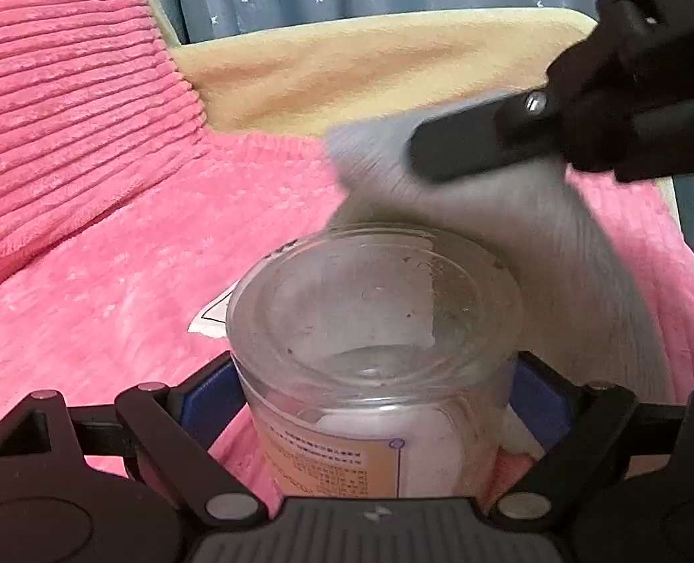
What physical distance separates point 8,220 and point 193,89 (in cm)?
32.7

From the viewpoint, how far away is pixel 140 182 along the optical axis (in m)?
0.49

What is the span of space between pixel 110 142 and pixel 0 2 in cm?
19.8

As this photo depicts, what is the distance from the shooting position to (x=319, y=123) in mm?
576

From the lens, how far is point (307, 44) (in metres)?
0.52

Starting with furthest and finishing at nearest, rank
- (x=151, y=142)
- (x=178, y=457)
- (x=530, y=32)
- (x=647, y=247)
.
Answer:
(x=151, y=142), (x=530, y=32), (x=647, y=247), (x=178, y=457)

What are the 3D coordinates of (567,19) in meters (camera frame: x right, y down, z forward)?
(0.218, -0.262, 0.418)

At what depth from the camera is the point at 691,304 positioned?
249mm

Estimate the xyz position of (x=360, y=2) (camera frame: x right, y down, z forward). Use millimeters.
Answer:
(14, -414, 666)

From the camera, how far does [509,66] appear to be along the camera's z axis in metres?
0.47

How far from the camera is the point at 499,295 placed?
0.13m

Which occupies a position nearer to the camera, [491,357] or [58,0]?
[491,357]

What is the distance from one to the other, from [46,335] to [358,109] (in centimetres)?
41.2

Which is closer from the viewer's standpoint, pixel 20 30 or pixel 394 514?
pixel 394 514

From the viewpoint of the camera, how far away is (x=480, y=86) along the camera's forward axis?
49.1 cm

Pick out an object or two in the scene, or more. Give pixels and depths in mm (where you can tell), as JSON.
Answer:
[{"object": "clear jar", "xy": [372, 343]}, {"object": "pink blanket", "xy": [80, 291], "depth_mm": 333}, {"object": "grey cloth", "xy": [519, 217]}]

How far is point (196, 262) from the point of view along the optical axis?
0.35 meters

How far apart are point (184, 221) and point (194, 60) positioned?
27.9 centimetres
